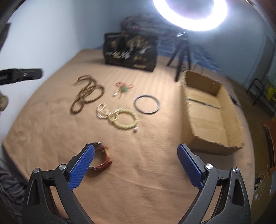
* **the red leather-strap watch near [103, 160] camera distance:** 19.7cm
* **estimated depth of the open cardboard box near [215, 143]:** 14.9cm
* **the surface at [207, 151] distance to camera:** 19.4cm
* **the red leather-strap watch near [103, 160]–the surface at [91, 154] distance:** 11.3cm
* **depth at the surface at [91, 154]:** 9.8cm
* **more distant of the surface at [225, 111] / the surface at [142, 65]:** the surface at [142, 65]
